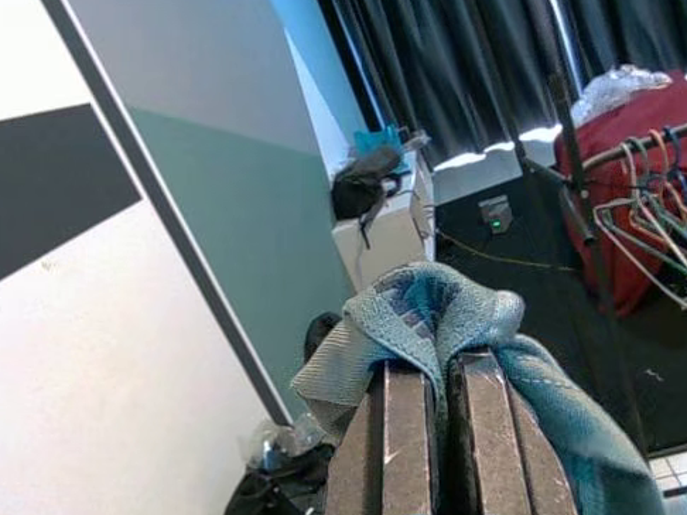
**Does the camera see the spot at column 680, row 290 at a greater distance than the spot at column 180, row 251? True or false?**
False.

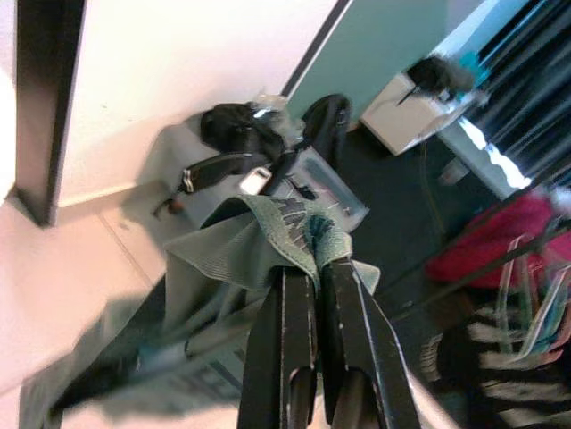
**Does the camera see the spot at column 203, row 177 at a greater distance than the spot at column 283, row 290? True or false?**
True.

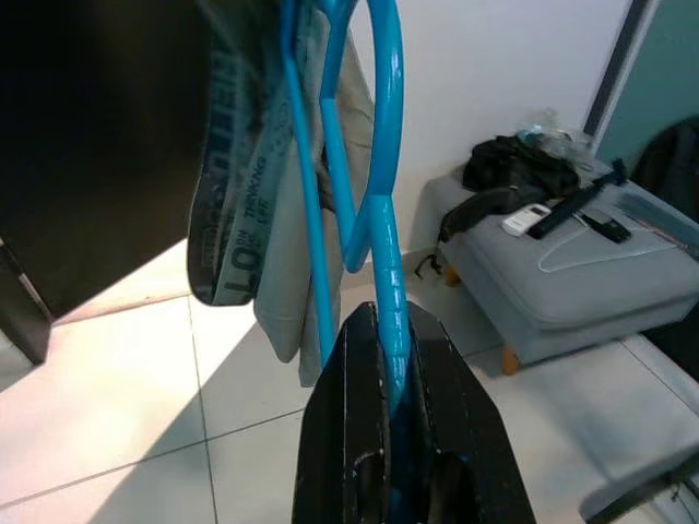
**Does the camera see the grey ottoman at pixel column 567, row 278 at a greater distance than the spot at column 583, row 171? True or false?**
False.

